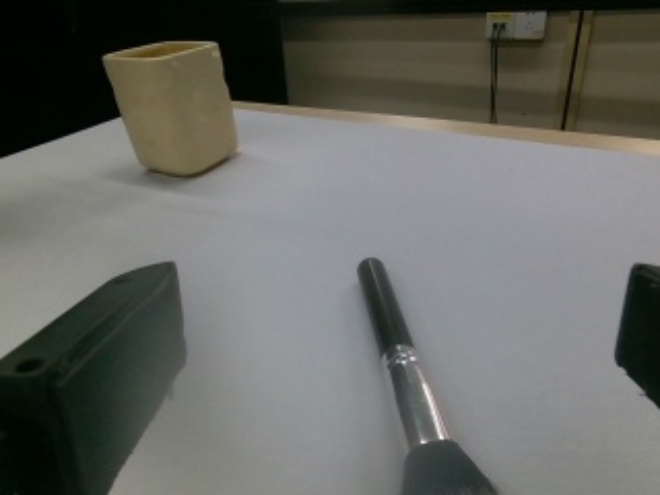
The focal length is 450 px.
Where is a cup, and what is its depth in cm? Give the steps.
Location: (166, 75)
Opposite edges: (125, 120), (228, 96)
Apparent size = sqrt((228 - 125)^2 + (120 - 96)^2) = 106 px
Real size ≈ 9.4 cm
Distance = focal length * real size / apparent size = 450 * 9.4 / 106 = 39.9 cm
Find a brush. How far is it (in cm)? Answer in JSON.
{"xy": [442, 473], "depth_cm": 14.2}
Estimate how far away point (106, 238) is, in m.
0.338
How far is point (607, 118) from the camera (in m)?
1.381
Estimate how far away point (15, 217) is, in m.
0.381
